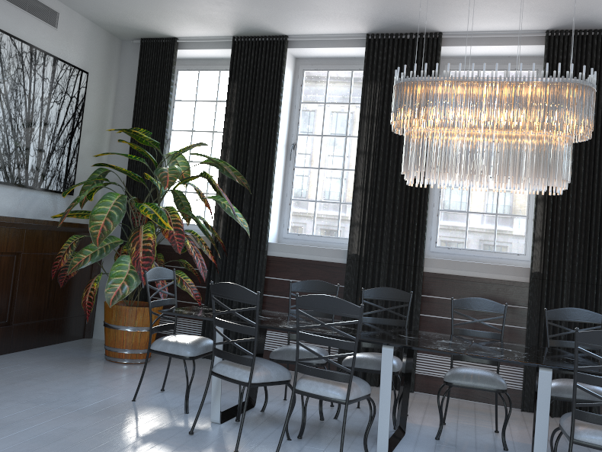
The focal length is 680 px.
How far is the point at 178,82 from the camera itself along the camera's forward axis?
765cm

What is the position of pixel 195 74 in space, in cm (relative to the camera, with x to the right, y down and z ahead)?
(-120, -172, 758)

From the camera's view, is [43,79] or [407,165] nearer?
[407,165]

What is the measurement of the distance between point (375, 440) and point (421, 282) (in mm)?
1974

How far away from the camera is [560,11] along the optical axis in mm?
5406

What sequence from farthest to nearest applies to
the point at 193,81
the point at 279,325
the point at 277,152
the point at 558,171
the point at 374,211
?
the point at 193,81
the point at 277,152
the point at 374,211
the point at 279,325
the point at 558,171

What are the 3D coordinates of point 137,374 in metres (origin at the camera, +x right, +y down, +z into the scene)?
(-1.38, 1.25, 5.79)

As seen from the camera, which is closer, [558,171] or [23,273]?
[558,171]

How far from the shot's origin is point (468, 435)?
4850 millimetres

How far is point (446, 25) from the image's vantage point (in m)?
6.00

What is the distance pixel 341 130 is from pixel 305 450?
3670 mm

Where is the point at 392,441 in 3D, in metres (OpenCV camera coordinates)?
(0.58, 1.37, 4.38)

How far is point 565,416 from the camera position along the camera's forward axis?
3.68 metres

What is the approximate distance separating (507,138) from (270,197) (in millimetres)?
3009

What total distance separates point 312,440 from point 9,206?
346cm

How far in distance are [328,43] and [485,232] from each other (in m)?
2.40

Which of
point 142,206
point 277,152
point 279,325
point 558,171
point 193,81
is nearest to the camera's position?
point 558,171

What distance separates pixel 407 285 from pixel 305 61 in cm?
263

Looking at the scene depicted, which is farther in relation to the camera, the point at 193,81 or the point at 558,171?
the point at 193,81

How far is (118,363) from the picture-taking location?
6.15 metres

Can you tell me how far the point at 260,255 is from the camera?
669 centimetres

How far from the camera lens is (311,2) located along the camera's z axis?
18.8ft

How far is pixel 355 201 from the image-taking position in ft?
21.0
